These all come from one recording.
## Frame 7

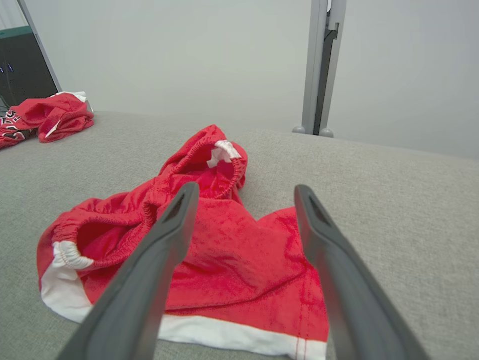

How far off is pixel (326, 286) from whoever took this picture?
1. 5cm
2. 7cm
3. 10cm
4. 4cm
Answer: 2. 7cm
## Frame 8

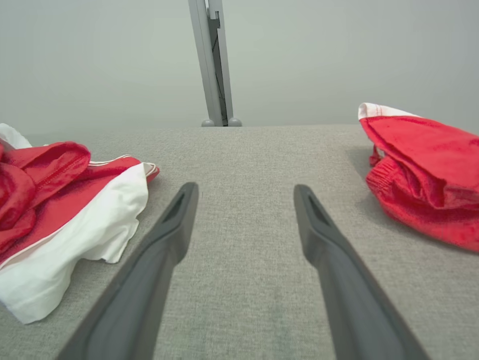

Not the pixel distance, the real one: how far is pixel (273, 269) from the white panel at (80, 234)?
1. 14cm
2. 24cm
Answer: 1. 14cm
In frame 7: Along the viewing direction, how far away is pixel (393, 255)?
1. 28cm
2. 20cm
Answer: 2. 20cm
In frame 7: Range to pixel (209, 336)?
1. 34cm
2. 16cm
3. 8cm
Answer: 2. 16cm
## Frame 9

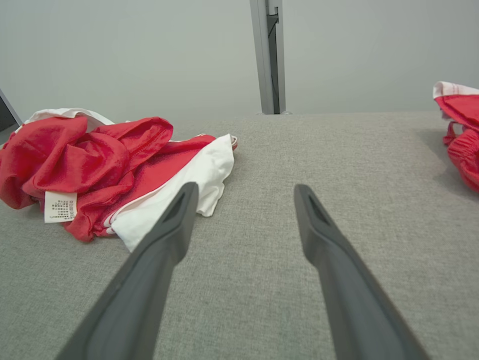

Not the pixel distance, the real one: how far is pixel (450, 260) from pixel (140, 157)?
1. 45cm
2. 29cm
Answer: 2. 29cm
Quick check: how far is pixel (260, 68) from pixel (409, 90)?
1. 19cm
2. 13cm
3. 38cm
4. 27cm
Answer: 3. 38cm
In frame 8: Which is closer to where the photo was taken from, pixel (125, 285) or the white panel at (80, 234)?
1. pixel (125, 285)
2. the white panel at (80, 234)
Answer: 1. pixel (125, 285)
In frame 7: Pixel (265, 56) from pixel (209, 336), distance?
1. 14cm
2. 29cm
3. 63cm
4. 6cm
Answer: 3. 63cm
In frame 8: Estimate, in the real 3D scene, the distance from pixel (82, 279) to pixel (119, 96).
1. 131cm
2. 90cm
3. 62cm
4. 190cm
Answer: 3. 62cm
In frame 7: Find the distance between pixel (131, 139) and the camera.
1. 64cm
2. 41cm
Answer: 2. 41cm
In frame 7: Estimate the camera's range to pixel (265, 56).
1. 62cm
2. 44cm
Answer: 1. 62cm
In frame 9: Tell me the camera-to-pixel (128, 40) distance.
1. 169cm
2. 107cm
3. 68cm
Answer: 3. 68cm
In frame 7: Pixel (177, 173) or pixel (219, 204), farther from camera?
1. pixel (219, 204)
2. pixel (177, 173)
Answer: 2. pixel (177, 173)
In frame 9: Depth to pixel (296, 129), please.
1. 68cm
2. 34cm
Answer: 2. 34cm
